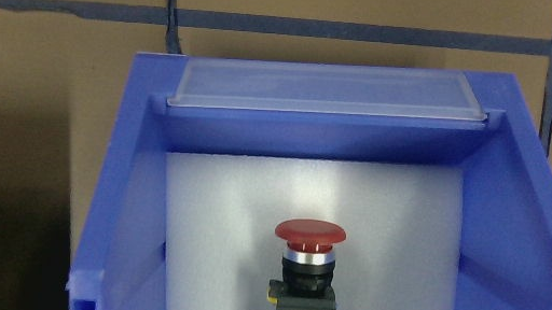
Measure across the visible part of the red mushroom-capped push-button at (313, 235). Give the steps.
Physical span ≈ 3.6 cm
Endpoints: (278, 235), (345, 235)
Span in the image = 345 - 278 = 67 px
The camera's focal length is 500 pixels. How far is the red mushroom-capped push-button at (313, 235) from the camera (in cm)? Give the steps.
Depth = focal length * physical span / span in the image = 500 * 3.6 / 67 = 26.9 cm
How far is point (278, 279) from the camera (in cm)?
29.9
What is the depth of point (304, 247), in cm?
26.2
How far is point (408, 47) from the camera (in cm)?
30.8
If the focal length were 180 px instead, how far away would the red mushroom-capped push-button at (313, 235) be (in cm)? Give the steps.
Depth = focal length * physical span / span in the image = 180 * 3.6 / 67 = 9.7 cm
